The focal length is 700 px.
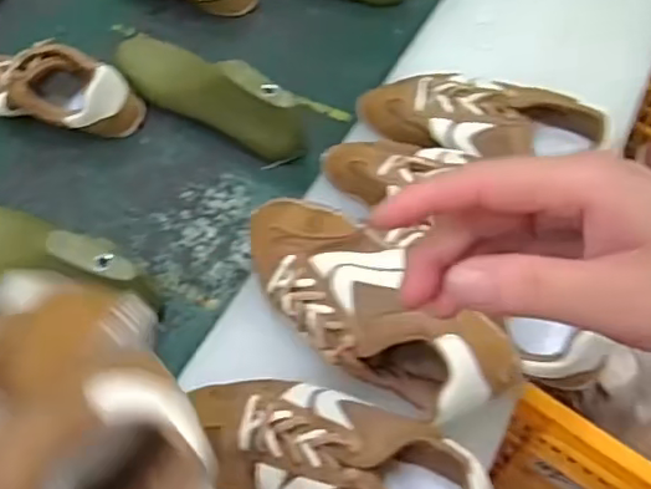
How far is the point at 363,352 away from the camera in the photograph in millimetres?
545

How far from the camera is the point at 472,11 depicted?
0.81 m

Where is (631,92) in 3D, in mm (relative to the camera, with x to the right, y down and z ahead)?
(316, -160, 751)

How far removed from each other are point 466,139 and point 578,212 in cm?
44.4

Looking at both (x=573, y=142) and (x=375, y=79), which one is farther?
(x=375, y=79)

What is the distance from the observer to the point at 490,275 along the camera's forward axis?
0.23 meters

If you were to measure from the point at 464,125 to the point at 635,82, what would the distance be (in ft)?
0.71

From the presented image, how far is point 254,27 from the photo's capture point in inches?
35.05

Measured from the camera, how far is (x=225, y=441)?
52.4cm

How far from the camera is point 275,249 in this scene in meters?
0.60

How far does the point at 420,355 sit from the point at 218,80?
343 millimetres

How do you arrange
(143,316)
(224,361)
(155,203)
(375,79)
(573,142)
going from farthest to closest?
(375,79) > (155,203) > (573,142) > (224,361) > (143,316)

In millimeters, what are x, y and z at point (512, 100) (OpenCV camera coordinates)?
(173, -137, 666)

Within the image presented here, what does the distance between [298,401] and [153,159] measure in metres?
0.36

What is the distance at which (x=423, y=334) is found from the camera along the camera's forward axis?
1.725ft

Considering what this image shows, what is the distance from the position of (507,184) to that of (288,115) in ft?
1.63

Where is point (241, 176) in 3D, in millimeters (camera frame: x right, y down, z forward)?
(-93, -75, 757)

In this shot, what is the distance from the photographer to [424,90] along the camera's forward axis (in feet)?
2.29

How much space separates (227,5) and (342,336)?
1.740 ft

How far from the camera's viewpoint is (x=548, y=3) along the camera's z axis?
806 millimetres

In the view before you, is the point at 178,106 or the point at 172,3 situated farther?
the point at 172,3

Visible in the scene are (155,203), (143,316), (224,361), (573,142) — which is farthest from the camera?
(155,203)

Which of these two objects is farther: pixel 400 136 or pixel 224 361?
pixel 400 136
